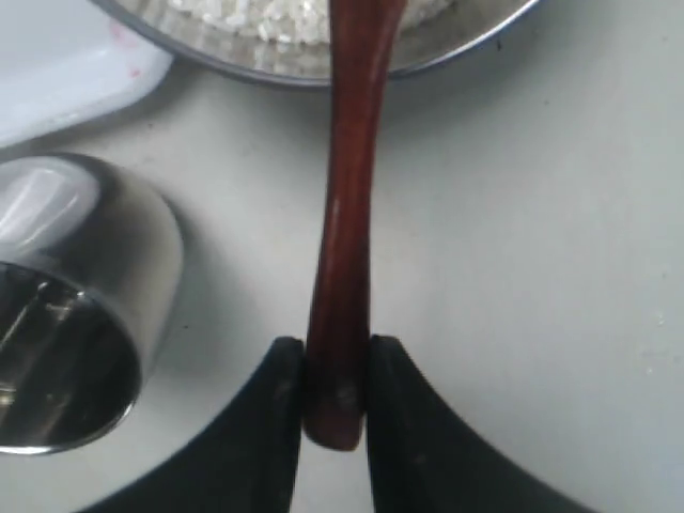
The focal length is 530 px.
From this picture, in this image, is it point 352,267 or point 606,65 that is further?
point 606,65

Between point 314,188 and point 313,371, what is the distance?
10.4 centimetres

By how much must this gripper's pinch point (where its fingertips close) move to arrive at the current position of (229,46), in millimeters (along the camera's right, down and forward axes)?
(-25, -76, 3)

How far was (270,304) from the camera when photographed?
0.741ft

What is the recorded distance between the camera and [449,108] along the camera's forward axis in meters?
0.191

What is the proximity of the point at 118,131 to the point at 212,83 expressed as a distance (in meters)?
0.037

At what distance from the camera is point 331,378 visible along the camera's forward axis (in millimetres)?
108

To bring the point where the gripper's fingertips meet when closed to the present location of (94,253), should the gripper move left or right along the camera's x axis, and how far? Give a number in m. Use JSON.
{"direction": "left", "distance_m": 0.062}

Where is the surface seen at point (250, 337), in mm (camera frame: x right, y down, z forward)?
(-40, 45, 234)

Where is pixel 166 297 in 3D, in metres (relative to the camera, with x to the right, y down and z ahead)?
(-0.055, 0.020, 0.166)

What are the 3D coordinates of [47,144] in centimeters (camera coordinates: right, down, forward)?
(-10.0, -3.1, 18.2)

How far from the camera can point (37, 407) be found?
15.6 centimetres

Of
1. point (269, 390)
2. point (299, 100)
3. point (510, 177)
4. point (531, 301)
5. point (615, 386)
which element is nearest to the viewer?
point (269, 390)

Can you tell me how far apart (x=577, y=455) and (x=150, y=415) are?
0.227 m

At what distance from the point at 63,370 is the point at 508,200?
0.557 feet

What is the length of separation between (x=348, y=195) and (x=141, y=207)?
90 millimetres

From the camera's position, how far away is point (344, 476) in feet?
0.932

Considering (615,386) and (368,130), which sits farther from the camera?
(615,386)

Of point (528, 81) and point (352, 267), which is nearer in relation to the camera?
point (352, 267)

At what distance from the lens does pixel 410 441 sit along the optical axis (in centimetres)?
7.6

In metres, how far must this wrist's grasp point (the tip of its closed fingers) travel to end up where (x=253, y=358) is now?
0.128

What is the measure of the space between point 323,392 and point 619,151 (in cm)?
16.1

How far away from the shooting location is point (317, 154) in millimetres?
195

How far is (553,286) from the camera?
235mm

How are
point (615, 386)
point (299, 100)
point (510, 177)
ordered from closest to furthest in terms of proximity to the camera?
point (299, 100)
point (510, 177)
point (615, 386)

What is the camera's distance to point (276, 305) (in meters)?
0.226

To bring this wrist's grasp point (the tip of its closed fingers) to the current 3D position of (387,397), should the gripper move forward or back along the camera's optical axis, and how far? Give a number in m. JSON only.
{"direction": "back", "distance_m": 0.030}
